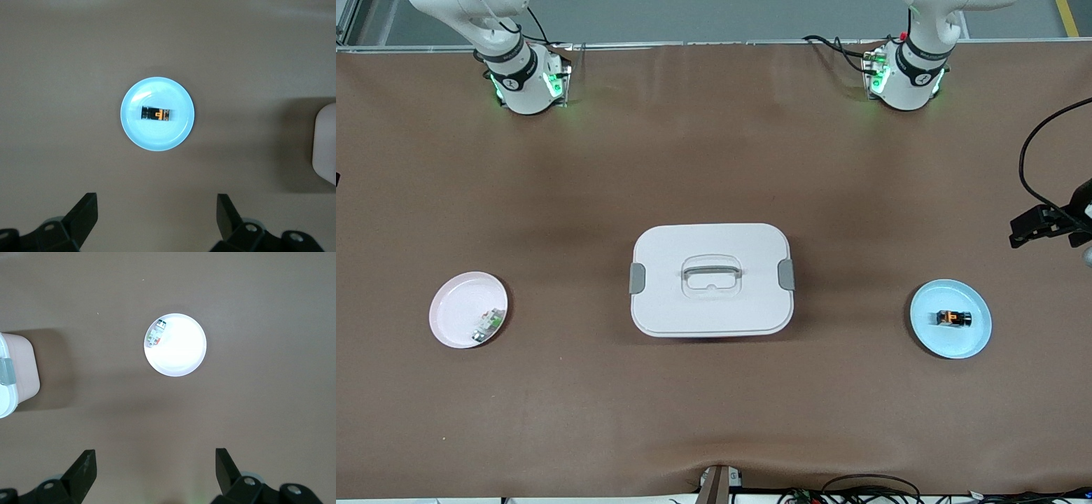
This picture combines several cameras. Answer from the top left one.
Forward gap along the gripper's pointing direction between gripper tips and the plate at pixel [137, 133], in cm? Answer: 36.9
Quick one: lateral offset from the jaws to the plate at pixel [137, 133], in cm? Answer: left by 7.5
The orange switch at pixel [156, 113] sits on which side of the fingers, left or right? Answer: left
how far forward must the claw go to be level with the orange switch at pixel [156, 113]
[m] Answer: 0.333
